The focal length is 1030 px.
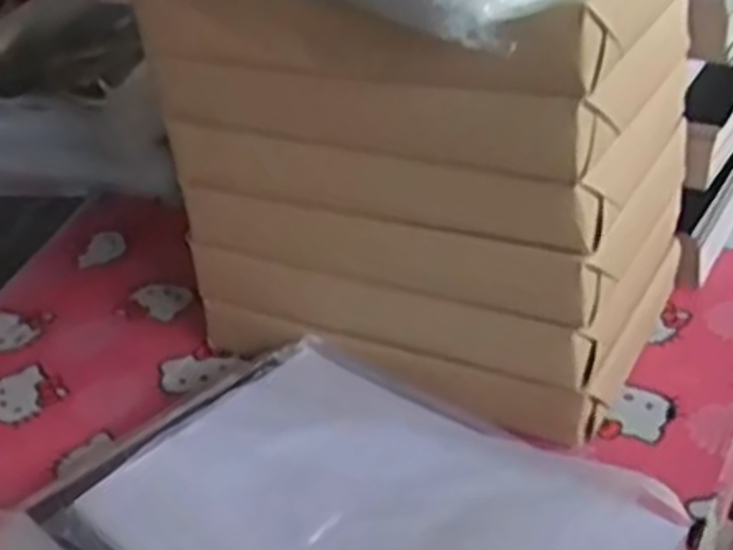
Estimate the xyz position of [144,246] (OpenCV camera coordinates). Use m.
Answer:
(-0.270, -0.034, 1.263)

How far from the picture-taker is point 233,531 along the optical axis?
0.747 meters

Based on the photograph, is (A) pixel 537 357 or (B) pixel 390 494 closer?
(B) pixel 390 494

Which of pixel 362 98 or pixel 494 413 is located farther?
pixel 494 413

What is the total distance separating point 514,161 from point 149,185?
0.736 metres

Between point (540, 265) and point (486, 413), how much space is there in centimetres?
16.9

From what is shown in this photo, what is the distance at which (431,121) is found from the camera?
0.772m

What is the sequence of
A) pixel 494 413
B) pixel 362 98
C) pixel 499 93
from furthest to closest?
pixel 494 413, pixel 362 98, pixel 499 93

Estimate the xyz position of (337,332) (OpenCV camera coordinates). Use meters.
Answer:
(-0.026, 0.053, 0.940)

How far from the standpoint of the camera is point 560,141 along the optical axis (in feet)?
2.357

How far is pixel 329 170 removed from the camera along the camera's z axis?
0.861 m

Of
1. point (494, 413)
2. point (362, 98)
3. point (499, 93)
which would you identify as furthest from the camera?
point (494, 413)

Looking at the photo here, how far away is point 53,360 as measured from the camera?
1067 millimetres

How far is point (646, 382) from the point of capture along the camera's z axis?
92.6cm

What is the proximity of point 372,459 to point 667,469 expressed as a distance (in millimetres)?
250

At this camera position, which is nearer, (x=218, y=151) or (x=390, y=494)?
(x=390, y=494)

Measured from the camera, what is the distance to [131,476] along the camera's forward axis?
806 millimetres

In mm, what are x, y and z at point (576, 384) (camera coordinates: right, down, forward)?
(168, 87, 820)

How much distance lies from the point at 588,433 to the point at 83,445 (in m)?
0.445

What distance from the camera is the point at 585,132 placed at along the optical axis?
2.351 feet

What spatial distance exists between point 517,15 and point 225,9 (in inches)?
9.88

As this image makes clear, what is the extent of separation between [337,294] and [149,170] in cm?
52.4

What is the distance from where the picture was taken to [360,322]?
0.926m
